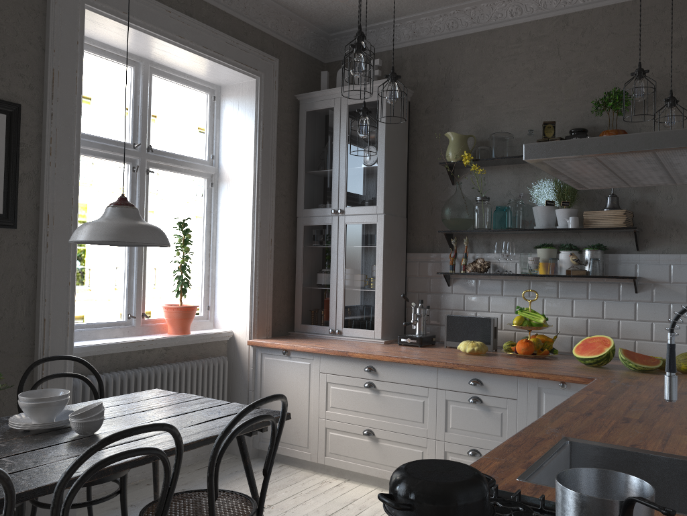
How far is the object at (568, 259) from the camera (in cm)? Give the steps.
Edge pixels: (565, 243), (565, 273)
Real size ≈ 19.6 cm
Apparent size = 273 - 243 = 30 px
Focal length ≈ 590 px
Depth = focal length · real size / apparent size = 590 · 19.6 / 30 = 385.5 cm
